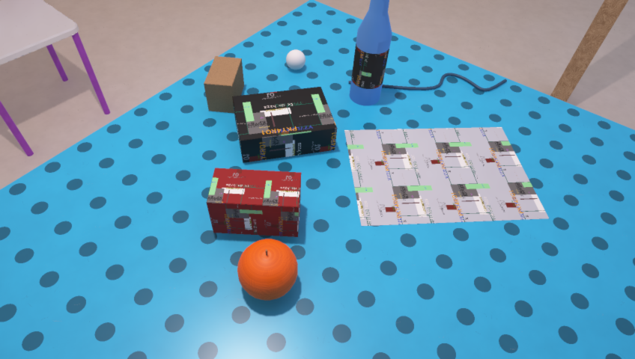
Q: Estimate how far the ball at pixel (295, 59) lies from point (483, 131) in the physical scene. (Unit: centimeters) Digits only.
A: 38.8
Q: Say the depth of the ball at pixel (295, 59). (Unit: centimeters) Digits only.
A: 87.3
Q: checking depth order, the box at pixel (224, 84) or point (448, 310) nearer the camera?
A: point (448, 310)
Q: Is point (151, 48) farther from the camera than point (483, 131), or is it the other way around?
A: point (151, 48)
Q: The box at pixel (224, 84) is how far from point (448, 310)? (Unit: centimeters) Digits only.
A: 51.1
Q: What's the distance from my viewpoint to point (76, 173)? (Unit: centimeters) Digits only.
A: 69.5
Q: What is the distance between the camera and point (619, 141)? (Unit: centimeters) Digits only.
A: 80.5
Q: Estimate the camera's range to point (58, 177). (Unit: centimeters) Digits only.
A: 68.7
